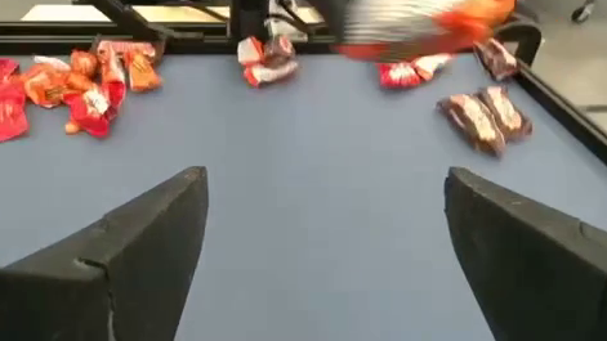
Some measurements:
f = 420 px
Input: From the camera's point of view, which way should the gripper move to reach the brown packet at (469, 116), right or left?
Output: right
Input: Would a sideways shift to the camera's left take the gripper away from or toward the candy at (397, 75)?
Output: away from
